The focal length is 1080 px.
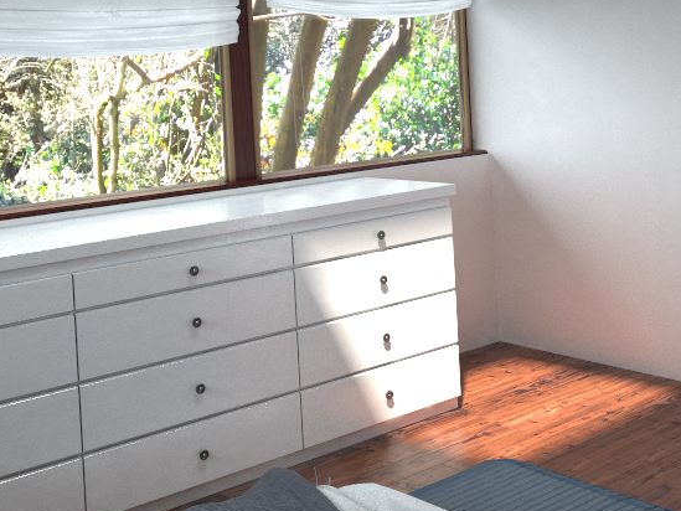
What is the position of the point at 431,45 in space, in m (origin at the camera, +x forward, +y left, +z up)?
(5.01, -0.42, 0.98)

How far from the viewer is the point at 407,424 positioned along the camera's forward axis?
4.22m

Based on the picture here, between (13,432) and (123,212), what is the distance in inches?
38.1

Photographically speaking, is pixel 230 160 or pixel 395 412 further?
pixel 230 160

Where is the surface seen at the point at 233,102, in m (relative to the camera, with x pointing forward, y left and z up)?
(4.39, 0.43, 0.62)

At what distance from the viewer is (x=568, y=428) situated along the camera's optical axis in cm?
406

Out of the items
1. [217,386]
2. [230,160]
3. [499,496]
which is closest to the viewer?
[499,496]

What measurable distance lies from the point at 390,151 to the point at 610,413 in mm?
1528

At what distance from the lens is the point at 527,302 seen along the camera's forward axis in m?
5.11

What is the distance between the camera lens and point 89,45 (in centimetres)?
390

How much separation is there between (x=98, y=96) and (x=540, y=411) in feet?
6.73

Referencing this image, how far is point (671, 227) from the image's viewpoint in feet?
14.4

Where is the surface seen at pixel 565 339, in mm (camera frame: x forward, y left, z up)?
(4961, -1018, -376)

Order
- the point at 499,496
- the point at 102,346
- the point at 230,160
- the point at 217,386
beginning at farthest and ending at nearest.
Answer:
the point at 230,160
the point at 217,386
the point at 102,346
the point at 499,496

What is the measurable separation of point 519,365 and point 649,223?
885 millimetres

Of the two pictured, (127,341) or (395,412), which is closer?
(127,341)

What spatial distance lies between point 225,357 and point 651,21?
216 cm

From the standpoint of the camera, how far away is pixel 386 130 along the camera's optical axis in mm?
4897

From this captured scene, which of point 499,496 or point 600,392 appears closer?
point 499,496

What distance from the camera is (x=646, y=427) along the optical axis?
4.00 metres

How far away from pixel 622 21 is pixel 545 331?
4.90 feet

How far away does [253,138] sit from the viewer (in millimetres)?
4468

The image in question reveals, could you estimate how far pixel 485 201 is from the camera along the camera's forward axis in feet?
16.9
